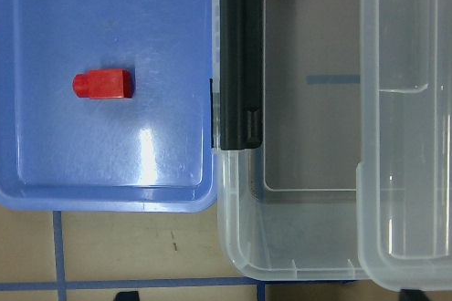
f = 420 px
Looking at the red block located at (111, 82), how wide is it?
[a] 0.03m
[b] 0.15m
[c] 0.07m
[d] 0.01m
a
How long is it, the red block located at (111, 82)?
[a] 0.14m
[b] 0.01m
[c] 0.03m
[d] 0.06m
d
